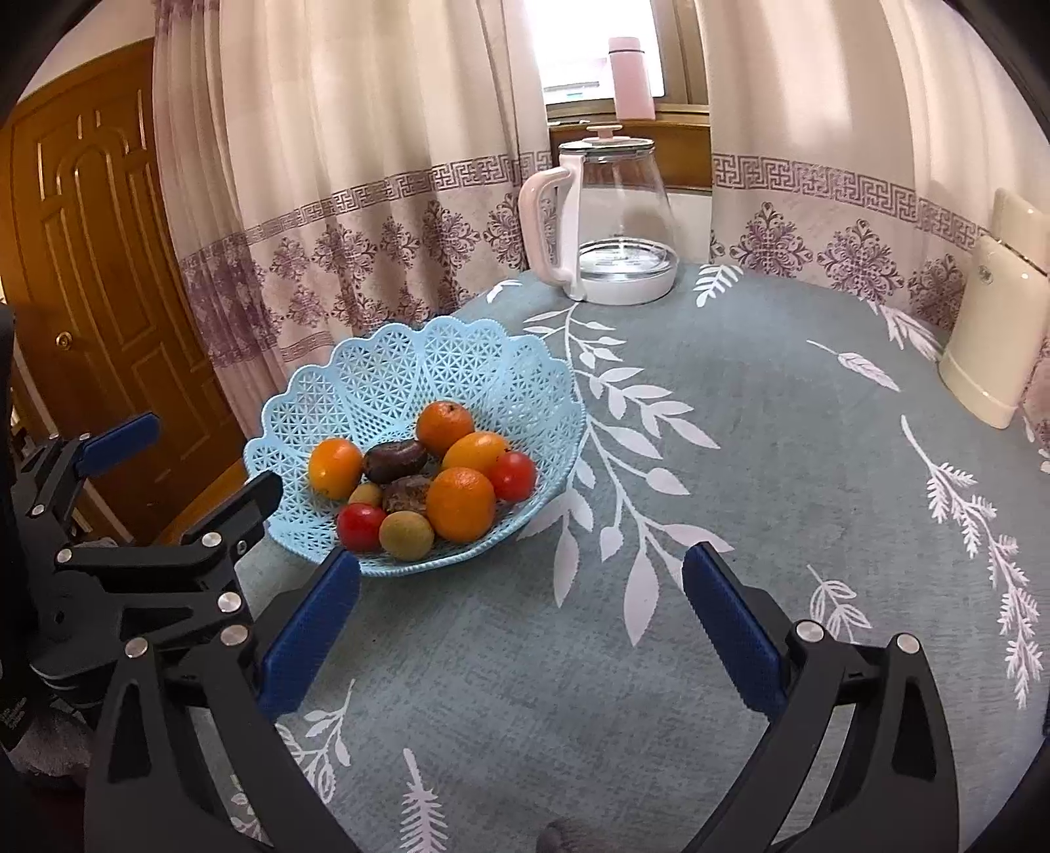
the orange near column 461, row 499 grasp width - 0.04 metres
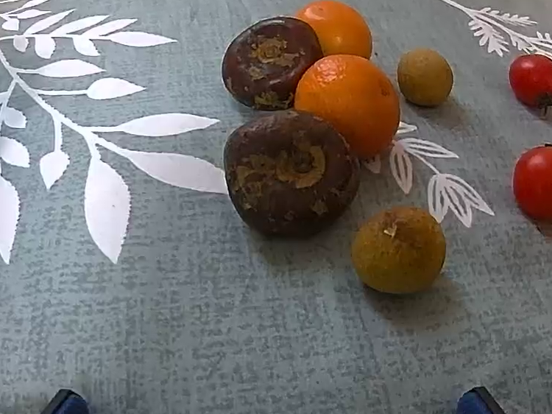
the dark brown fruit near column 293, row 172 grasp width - 0.04 metres
